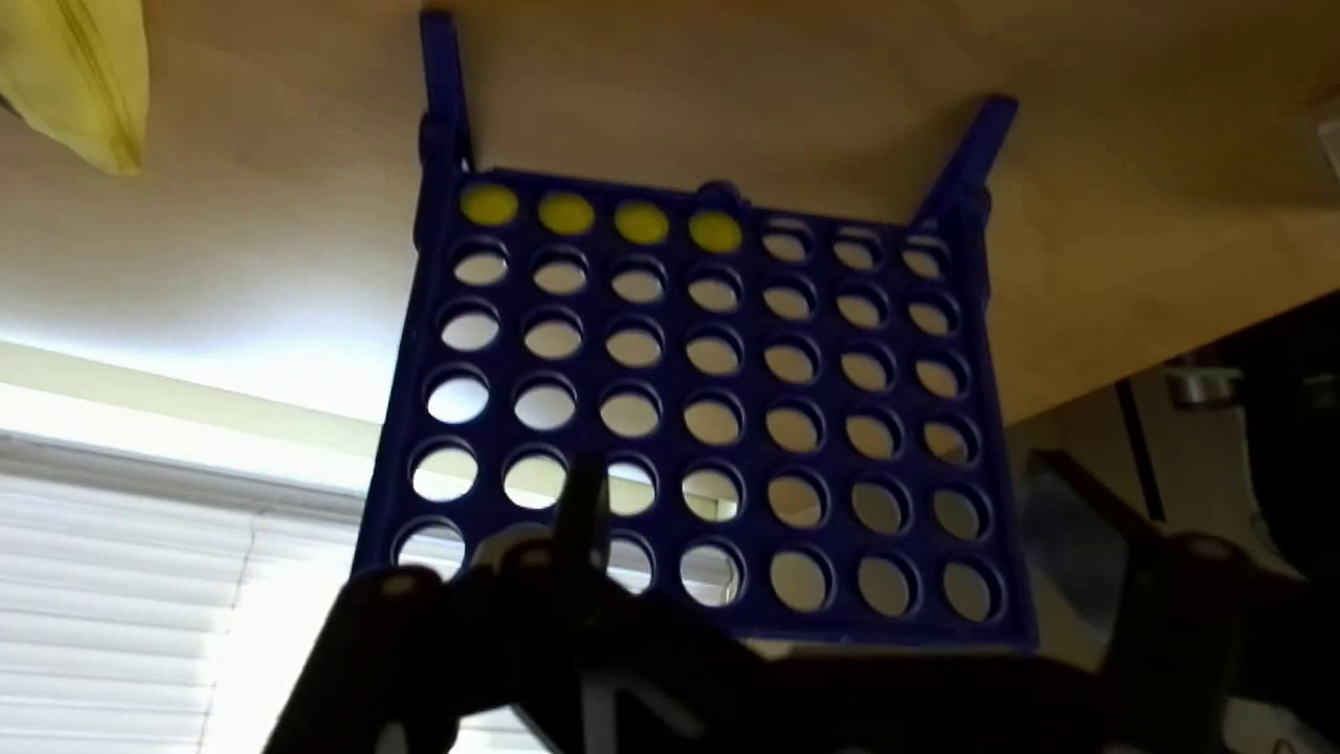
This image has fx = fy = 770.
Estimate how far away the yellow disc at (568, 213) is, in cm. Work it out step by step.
Actual span: about 2.6 cm
Edge pixels: (538, 213), (594, 213)
Apparent span = 594 - 538 = 56 px
Depth = focal length * actual span / apparent span = 770 * 2.6 / 56 = 35.8 cm
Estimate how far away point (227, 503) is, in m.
0.69
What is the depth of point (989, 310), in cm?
53.4
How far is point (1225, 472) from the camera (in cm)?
104.2
